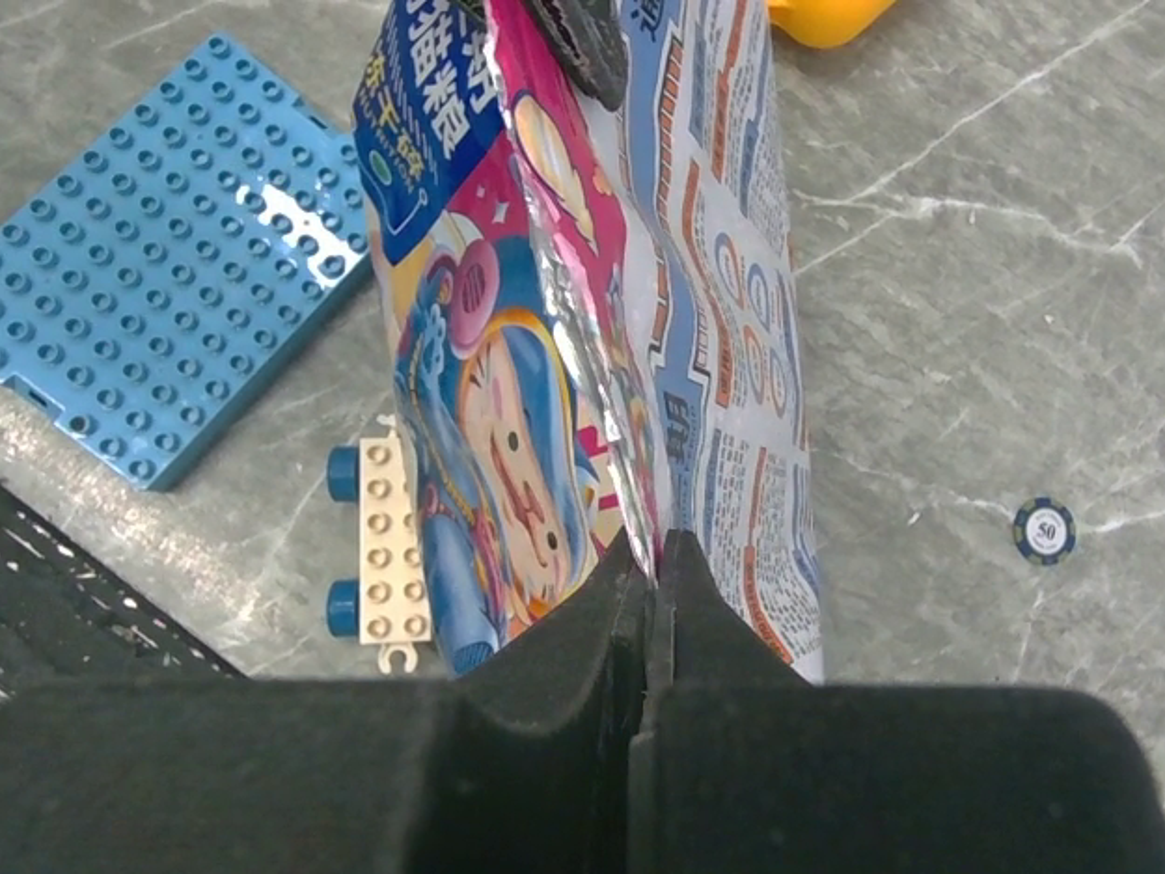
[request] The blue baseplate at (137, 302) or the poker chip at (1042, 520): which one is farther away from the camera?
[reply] the poker chip
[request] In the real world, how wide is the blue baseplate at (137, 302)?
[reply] 0.186 metres
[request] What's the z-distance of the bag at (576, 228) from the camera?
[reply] 0.135 metres
